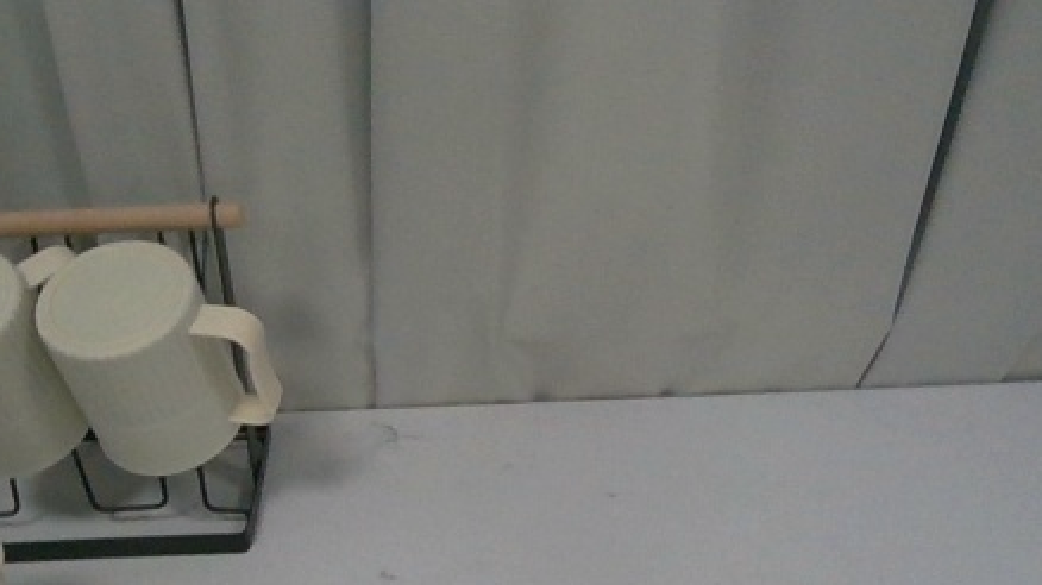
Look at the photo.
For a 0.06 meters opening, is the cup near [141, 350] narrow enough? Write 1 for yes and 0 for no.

0

